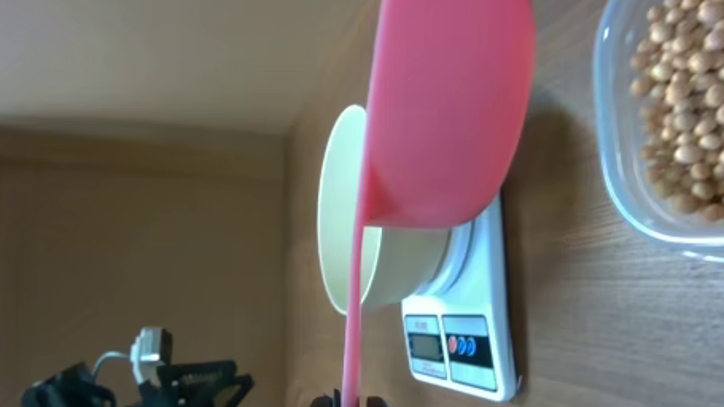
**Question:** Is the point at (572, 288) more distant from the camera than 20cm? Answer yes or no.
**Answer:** yes

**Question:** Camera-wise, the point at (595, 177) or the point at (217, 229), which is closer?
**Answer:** the point at (595, 177)

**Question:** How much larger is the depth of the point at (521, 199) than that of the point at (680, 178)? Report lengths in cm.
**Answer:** 18.2cm

